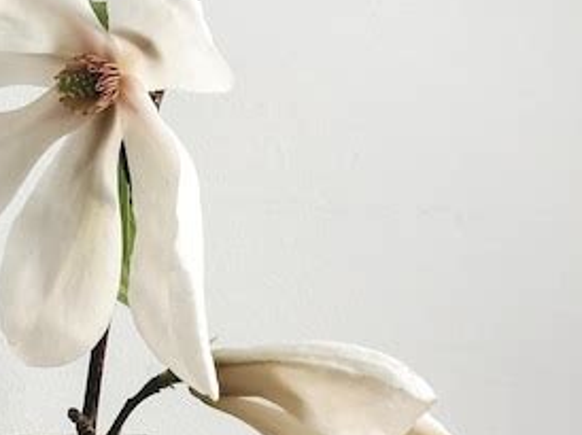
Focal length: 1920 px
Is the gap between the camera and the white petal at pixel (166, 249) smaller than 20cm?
No

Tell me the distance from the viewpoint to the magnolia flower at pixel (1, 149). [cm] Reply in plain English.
It's about 48.1cm away.

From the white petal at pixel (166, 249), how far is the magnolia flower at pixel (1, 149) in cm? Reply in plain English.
I get 5.6cm.

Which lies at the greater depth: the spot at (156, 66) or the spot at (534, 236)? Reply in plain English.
the spot at (534, 236)

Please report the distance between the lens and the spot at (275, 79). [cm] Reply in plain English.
I'd estimate 61.5cm.

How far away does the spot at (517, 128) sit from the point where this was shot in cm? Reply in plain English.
Roughly 65.0cm from the viewpoint.

